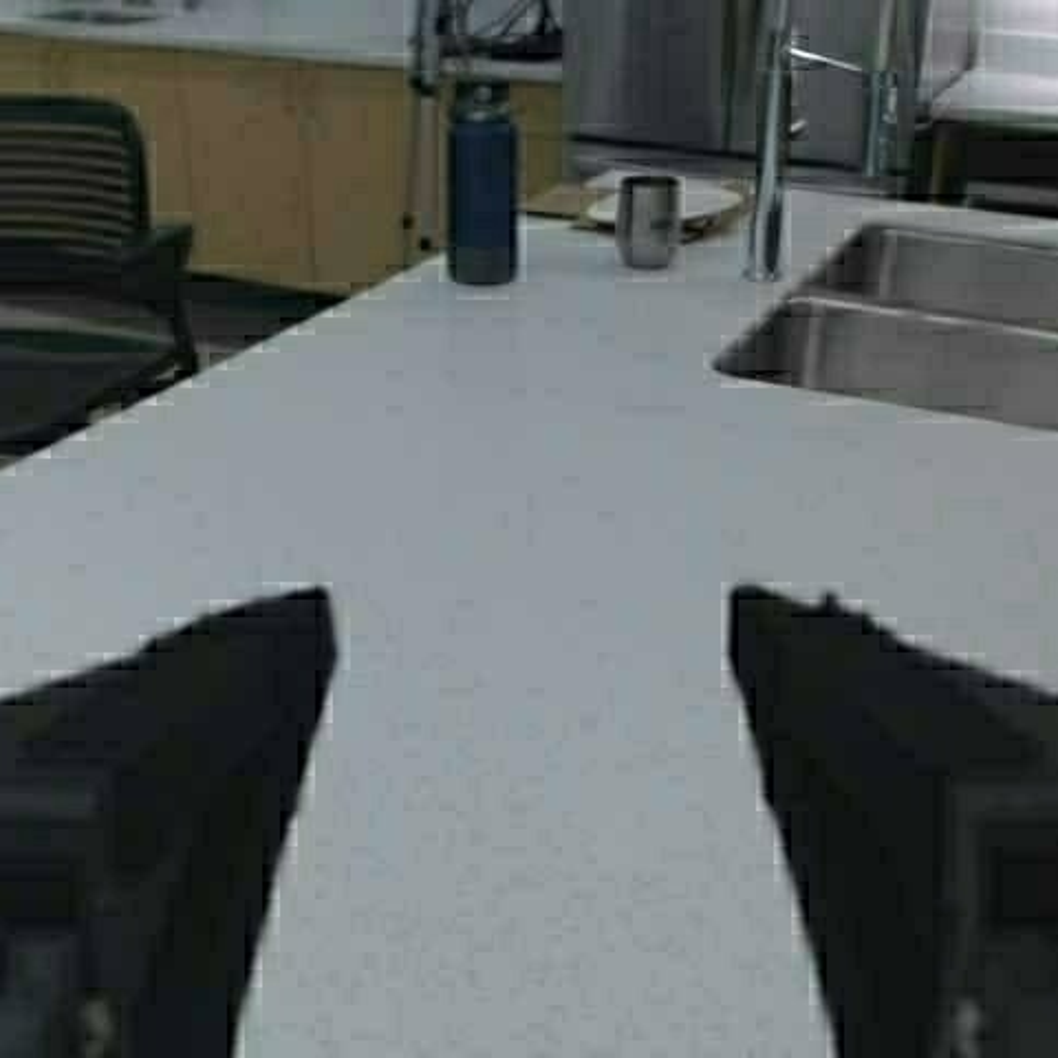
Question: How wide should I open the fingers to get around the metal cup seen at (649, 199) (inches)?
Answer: 2.9 inches

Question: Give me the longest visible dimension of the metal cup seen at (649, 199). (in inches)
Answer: I make the metal cup seen at (649, 199) about 4.3 inches.

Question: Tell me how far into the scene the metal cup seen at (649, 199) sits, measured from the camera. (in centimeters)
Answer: Close to 172.5 centimeters.

